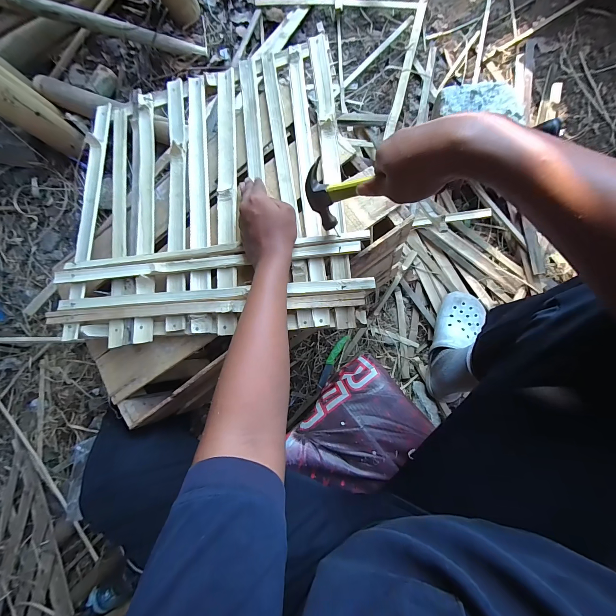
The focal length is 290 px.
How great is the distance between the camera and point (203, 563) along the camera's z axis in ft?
0.65

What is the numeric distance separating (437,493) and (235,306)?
0.39m

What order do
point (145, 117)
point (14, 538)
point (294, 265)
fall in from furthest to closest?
point (14, 538) → point (145, 117) → point (294, 265)

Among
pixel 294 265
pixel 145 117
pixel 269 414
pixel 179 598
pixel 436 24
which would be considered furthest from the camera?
pixel 436 24

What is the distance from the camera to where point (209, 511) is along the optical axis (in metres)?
0.22

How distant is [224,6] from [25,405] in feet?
4.54

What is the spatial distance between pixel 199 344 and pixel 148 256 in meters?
0.17

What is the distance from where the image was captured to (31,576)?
0.72 m

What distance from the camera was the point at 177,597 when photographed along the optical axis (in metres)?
0.18

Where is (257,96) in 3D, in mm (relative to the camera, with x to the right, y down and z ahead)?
(-91, -381, 522)

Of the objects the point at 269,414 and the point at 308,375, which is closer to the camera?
the point at 269,414

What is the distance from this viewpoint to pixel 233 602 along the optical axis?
0.613 feet

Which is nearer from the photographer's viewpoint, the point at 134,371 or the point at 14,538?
the point at 134,371

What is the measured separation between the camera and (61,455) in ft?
2.76

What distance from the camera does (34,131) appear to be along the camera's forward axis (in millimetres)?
827

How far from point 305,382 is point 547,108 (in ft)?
3.21

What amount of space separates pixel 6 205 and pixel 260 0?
3.443ft

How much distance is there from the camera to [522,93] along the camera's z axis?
2.520 ft

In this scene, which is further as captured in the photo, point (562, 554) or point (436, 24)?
point (436, 24)

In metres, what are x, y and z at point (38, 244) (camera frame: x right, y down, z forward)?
(-0.871, -0.206, 0.933)

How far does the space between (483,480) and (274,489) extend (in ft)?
0.91

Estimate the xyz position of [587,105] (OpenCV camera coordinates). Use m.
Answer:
(0.753, -0.547, 0.780)

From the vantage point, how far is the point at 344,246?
0.45 m
